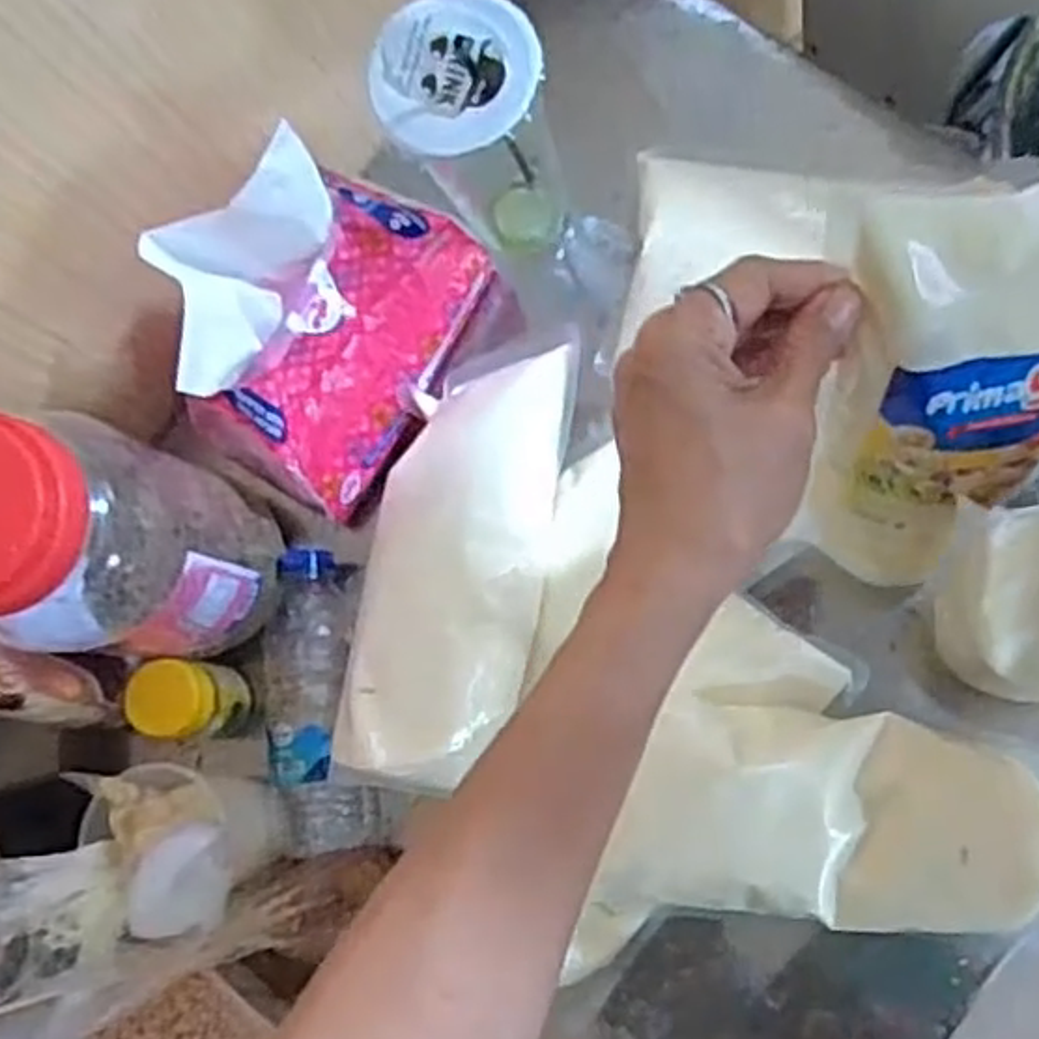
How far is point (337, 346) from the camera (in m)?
0.537
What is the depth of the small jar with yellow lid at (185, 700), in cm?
62.8
